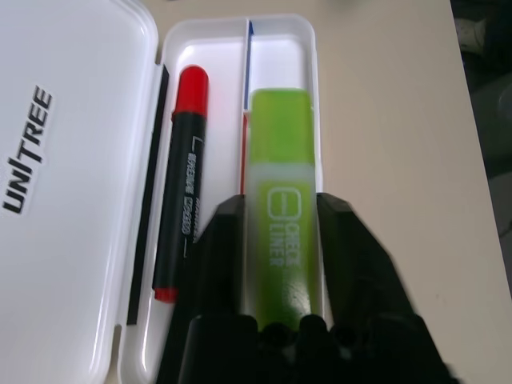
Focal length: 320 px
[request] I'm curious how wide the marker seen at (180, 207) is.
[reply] 17 millimeters
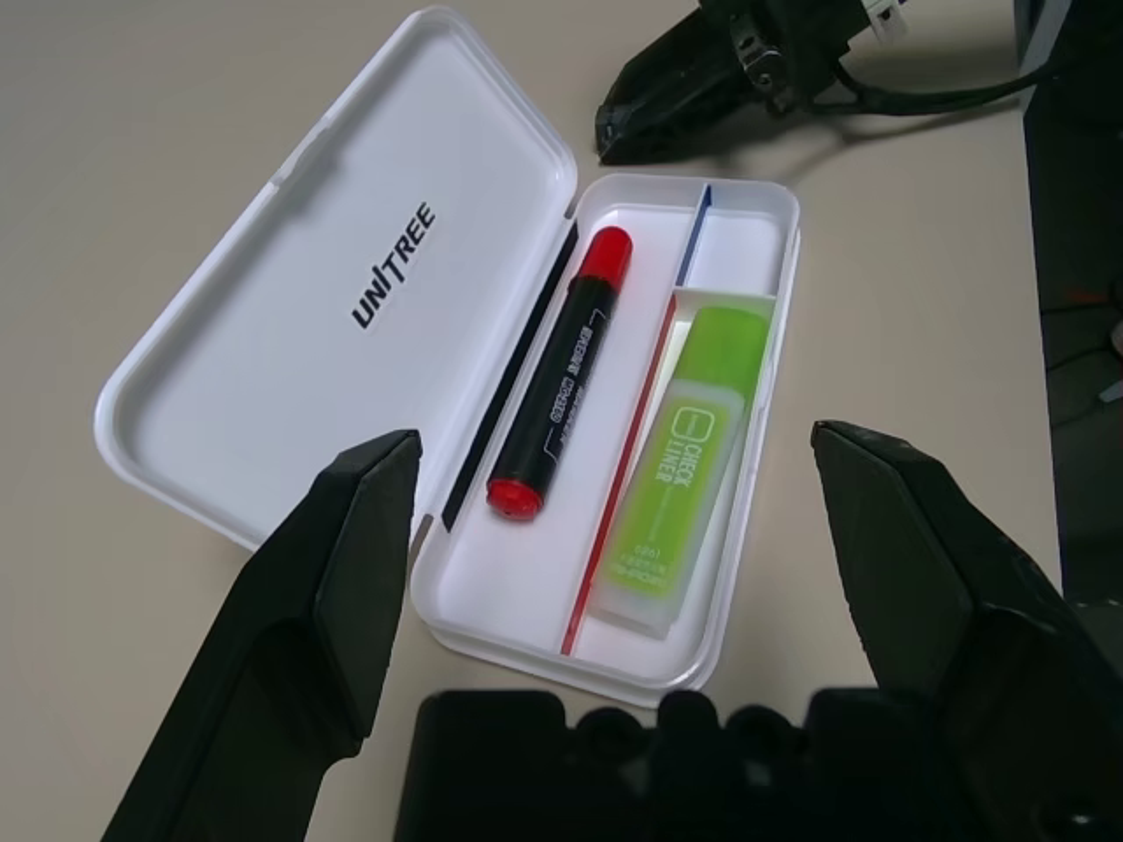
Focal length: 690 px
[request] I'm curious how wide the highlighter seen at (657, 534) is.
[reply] 26 millimeters
